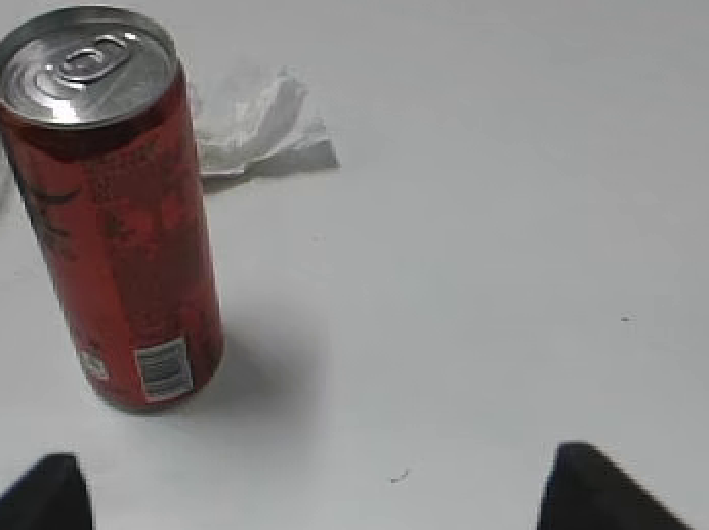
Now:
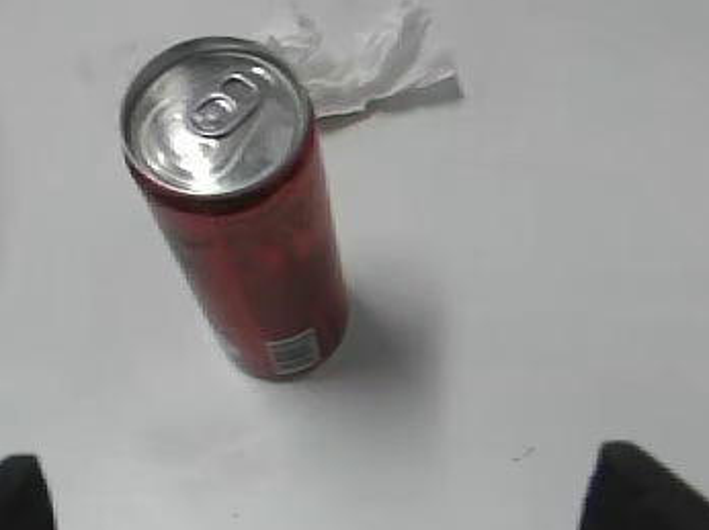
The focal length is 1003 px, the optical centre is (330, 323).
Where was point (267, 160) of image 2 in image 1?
[135, 101]
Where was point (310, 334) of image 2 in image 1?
[181, 346]
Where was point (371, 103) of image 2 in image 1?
[251, 166]
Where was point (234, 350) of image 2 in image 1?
[100, 371]
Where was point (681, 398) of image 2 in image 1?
[556, 419]
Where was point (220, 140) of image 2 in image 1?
[88, 84]
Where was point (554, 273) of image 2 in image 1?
[427, 311]
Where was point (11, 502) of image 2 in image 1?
on the gripper
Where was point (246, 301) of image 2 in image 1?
[113, 286]
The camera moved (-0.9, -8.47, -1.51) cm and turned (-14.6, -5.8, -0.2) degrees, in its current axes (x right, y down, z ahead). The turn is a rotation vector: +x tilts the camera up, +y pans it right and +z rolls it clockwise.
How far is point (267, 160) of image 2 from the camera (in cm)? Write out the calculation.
Same point in image 1: (135, 101)
Lens distortion: small
With the camera's turn undone = (135, 101) rotated by (14.6, 5.8, 0.2) degrees = (227, -185)
Shift in y = -185 - 160 = -345 px
Pixels from centre = -185 - 323 = -508 px
Depth = (focal length * move down - pixels from centre * move ahead) / shift = (1003 * (-8.47) - (-508) * (-1.51)) / (-345) = (-8495.41 - 767.08) / (-345) = -9262.49 / (-345) = 26.8 cm
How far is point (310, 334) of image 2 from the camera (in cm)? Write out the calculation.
Same point in image 1: (181, 346)
Lens distortion: small
With the camera's turn undone = (181, 346) rotated by (14.6, 5.8, 0.2) degrees = (282, 87)
Shift in y = 87 - 334 = -247 px
Pixels from centre = 87 - 323 = -236 px
Depth = (focal length * move down - pixels from centre * move ahead) / shift = (1003 * (-8.47) - (-236) * (-1.51)) / (-247) = (-8495.41 - 356.36) / (-247) = -8851.77 / (-247) = 35.8 cm
